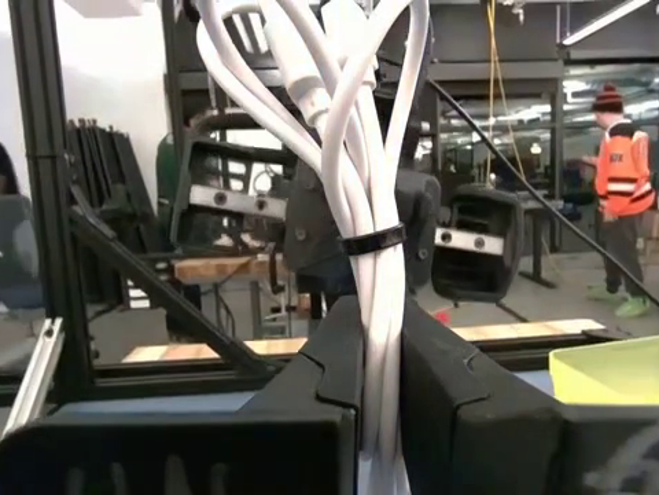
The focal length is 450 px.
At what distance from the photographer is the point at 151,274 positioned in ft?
1.742

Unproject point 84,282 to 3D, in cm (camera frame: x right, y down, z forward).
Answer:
(-29.2, 4.2, 53.3)

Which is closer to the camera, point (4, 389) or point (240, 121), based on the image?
point (240, 121)

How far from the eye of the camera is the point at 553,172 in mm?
4351

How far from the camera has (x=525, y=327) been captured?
0.671 metres

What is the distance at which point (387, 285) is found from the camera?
89mm

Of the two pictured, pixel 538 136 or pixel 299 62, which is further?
pixel 538 136

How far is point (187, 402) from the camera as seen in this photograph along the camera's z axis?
1.687 feet

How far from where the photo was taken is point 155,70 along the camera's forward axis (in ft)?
11.346

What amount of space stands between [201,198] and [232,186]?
17 mm

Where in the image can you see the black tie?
(375, 241)

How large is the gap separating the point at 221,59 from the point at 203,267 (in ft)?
4.745

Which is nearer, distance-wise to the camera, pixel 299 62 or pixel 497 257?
pixel 299 62

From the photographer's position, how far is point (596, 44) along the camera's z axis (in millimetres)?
4240

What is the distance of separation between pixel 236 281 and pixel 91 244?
0.979 meters

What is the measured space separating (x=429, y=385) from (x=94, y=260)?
1.927ft

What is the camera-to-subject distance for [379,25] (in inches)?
3.41

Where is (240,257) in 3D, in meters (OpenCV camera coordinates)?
(-0.299, 0.034, 1.518)
